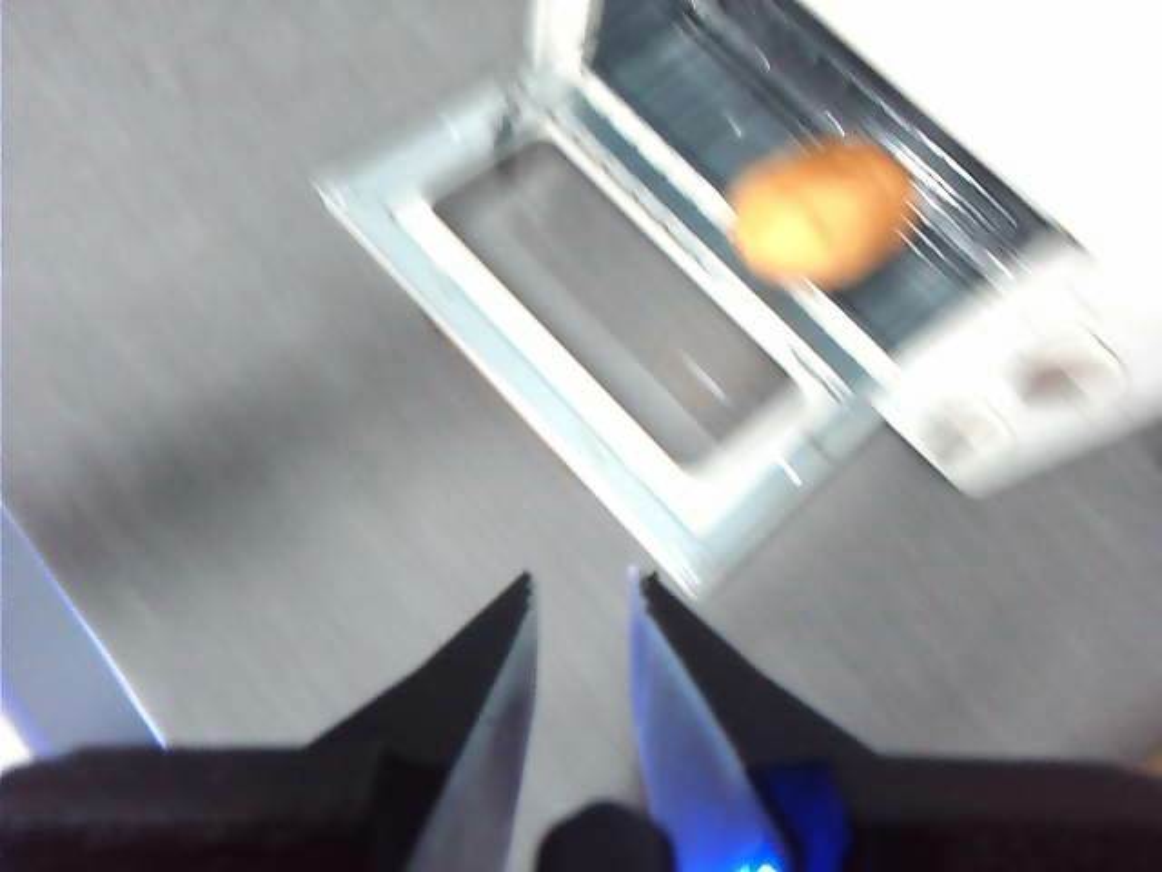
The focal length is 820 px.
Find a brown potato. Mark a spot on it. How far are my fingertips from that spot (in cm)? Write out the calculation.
Where the fingertips would meet: at (594, 591), depth ≈ 13.4 cm
Brown potato: at (821, 209), depth ≈ 39.2 cm
Forward = object depth - fingertip depth = 39.2 - 13.4 = 25.8 cm
Right of the fingertips ≈ 10.8 cm
Down from the fingertips ≈ -13.3 cm
Distance = sqrt(forward^2 + right^2 + down^2) = sqrt(25.8^2 + 10.8^2 + (-13.3)^2) = 31.0 cm
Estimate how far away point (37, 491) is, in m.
0.393
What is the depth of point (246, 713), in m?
0.380
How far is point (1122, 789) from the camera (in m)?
0.056
